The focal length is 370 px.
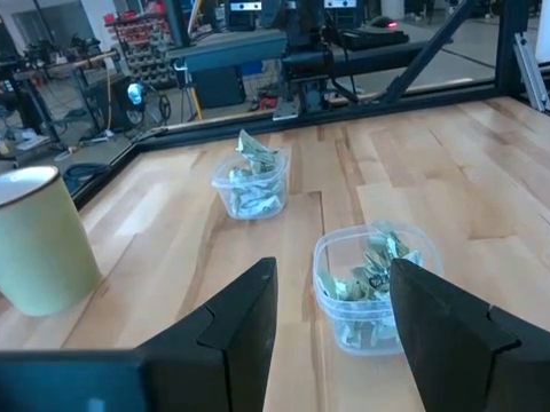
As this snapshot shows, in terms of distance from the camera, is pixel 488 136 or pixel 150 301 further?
pixel 488 136

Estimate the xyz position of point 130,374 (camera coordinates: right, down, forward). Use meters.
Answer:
(-0.014, 0.016, 0.036)

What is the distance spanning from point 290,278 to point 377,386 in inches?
4.03

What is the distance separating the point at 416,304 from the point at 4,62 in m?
3.851

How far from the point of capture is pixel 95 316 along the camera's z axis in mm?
292

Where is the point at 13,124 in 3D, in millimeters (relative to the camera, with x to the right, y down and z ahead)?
(-2187, -686, 3248)

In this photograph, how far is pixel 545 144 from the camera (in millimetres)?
344

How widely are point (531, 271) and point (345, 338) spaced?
0.428 ft

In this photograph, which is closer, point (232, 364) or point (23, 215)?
point (232, 364)

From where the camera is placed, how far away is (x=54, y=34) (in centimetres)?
317.0

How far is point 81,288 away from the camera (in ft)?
1.040

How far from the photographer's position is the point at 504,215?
0.909 ft

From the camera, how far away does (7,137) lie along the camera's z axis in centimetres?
320.5

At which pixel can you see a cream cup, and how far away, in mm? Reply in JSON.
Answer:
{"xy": [16, 239], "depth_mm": 296}

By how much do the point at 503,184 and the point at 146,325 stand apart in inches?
12.26

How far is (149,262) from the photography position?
33.2 centimetres

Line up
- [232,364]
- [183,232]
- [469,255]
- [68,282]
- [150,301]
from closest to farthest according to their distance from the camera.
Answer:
[232,364] → [469,255] → [150,301] → [68,282] → [183,232]

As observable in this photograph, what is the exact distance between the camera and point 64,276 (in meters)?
0.312
